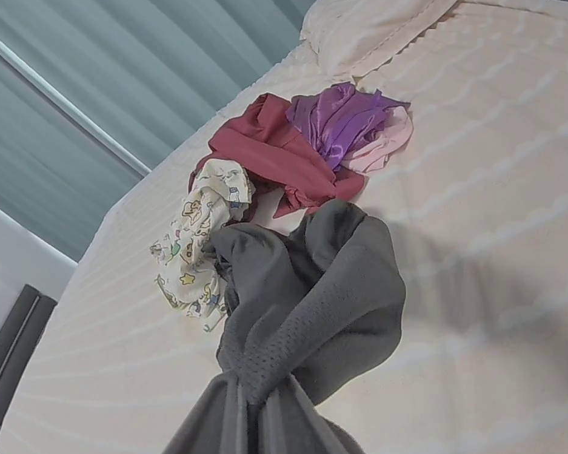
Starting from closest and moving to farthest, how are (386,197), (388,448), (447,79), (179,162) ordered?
(388,448) < (386,197) < (447,79) < (179,162)

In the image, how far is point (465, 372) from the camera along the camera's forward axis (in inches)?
8.46

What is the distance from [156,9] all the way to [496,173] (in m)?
1.609

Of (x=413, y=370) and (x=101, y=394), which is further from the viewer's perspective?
(x=101, y=394)

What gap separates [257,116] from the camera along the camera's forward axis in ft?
1.745

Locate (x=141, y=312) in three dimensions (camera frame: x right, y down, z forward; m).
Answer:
(-0.310, 0.192, 0.637)

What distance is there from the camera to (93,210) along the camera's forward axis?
2.208 meters

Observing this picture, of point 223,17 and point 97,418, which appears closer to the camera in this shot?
point 97,418

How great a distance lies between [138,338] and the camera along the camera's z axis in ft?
1.896

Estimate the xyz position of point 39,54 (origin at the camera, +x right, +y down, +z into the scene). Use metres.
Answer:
(-1.395, -0.997, 1.322)

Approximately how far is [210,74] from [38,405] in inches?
64.00

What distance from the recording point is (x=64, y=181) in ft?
6.569

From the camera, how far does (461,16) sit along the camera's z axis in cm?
47.9

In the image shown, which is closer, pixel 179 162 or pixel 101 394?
pixel 101 394

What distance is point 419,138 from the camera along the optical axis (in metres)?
0.401

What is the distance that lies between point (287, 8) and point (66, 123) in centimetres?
151.5

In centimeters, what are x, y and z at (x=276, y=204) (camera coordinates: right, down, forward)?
(-1.2, -3.9, 54.1)

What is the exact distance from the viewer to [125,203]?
154.8 centimetres

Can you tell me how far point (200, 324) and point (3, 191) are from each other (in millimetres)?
2826

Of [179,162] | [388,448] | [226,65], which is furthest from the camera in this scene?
[226,65]

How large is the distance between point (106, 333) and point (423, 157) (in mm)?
787

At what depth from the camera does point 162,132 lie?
1.750 meters

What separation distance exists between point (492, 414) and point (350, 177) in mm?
311
